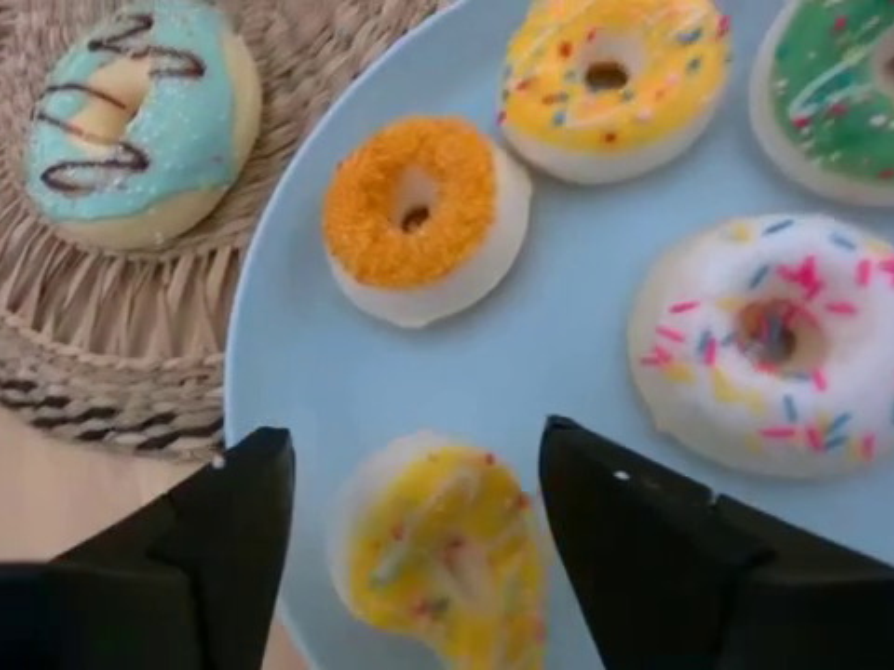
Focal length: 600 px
Fingers up or down in cam image for the green donut located at x=852, y=82: up
the yellow sprinkled donut located at x=615, y=71 side relative to gripper (left/right): right
which closer to hand, the blue plate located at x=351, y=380 or the white-iced donut located at x=790, y=341: blue plate
wrist cam up-down from the gripper's centerline to the yellow sprinkled donut located at x=615, y=71 (inches; use signs: + is down): -2.5
